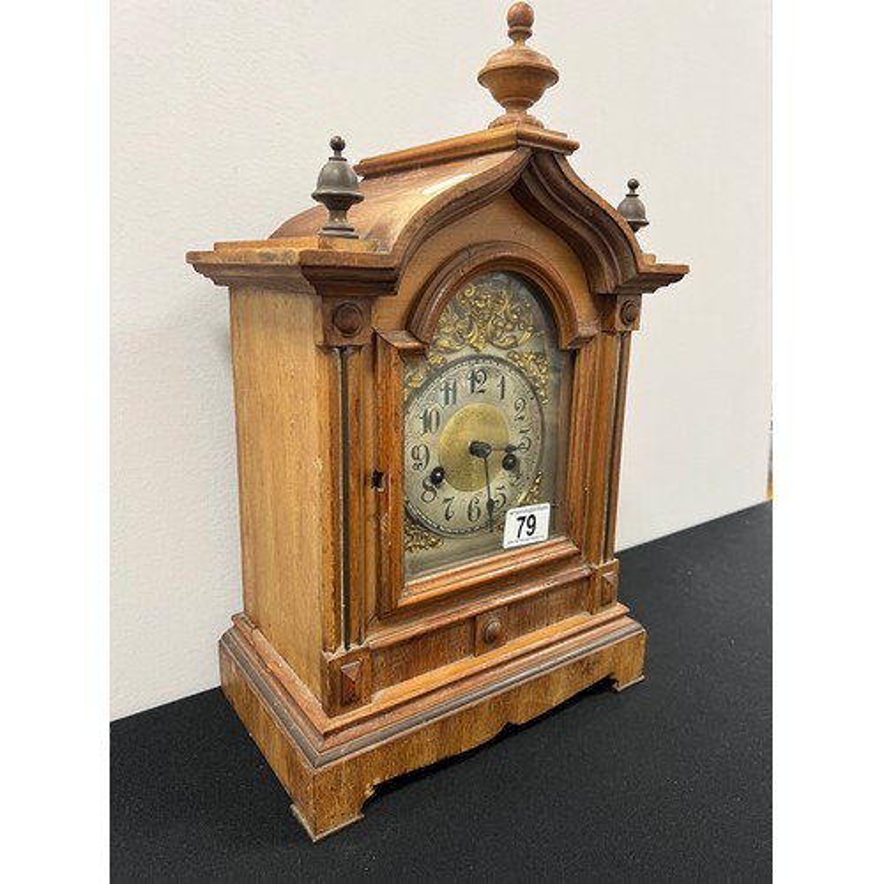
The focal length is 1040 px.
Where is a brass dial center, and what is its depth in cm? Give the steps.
Pixel: (460, 446)
Edge pixels: (457, 488), (485, 403)
Apparent size = √((485 − 457)² + (488 − 403)²) = 89 px
Actual size ≈ 5.9 cm
Distance = focal length × actual size ÷ apparent size = 1040 × 5.9 ÷ 89 = 68.9 cm
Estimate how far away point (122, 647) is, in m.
0.738
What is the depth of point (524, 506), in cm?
71.7
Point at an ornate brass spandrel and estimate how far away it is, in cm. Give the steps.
Pixel: (485, 317)
Edge pixels: (435, 333), (531, 304)
Apparent size = √((531 − 435)² + (333 − 304)²) = 100 px
Actual size ≈ 6.4 cm
Distance = focal length × actual size ÷ apparent size = 1040 × 6.4 ÷ 100 = 66.6 cm
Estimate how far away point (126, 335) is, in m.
0.691
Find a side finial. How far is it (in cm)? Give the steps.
Pixel: (338, 191)
Edge pixels: (336, 135), (338, 236)
Apparent size = √((338 − 336)² + (236 − 135)²) = 101 px
Actual size ≈ 5.5 cm
Distance = focal length × actual size ÷ apparent size = 1040 × 5.5 ÷ 101 = 56.6 cm
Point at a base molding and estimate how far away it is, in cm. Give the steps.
Pixel: (414, 723)
Edge pixels: (262, 752), (640, 663)
Apparent size = √((640 − 262)² + (752 − 663)²) = 388 px
Actual size ≈ 25.3 cm
Distance = focal length × actual size ÷ apparent size = 1040 × 25.3 ÷ 388 = 67.8 cm
